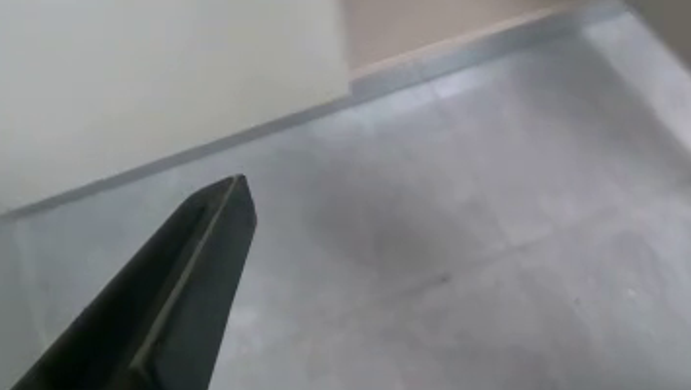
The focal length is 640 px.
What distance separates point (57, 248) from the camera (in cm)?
76.8

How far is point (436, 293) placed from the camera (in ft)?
2.419

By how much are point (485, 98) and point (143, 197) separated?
43.5cm

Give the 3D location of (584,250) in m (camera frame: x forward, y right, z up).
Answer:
(0.748, 0.295, -0.068)

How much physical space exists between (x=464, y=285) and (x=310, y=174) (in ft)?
0.752

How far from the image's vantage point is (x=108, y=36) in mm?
515

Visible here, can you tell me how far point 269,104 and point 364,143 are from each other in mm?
165

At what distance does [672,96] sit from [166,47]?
63.6 cm

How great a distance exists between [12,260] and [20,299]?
0.044 m

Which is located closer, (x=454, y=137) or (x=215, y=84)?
(x=215, y=84)

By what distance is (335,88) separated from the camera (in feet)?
2.245

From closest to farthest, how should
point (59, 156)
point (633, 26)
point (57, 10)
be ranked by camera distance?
point (57, 10) < point (59, 156) < point (633, 26)

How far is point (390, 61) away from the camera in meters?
0.700

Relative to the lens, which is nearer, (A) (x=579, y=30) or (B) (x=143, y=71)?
(B) (x=143, y=71)

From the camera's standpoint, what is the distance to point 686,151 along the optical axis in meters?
0.787

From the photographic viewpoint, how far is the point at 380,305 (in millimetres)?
737

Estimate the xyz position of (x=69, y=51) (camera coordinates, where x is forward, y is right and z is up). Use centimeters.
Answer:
(51.7, -20.4, 10.7)

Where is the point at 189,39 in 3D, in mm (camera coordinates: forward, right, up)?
(548, -124, 126)

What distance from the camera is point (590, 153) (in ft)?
2.585

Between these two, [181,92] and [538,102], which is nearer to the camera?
[181,92]

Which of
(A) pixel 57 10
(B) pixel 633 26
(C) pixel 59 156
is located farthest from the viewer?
(B) pixel 633 26

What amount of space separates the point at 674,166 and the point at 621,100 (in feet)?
0.368

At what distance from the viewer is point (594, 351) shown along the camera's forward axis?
2.323 feet
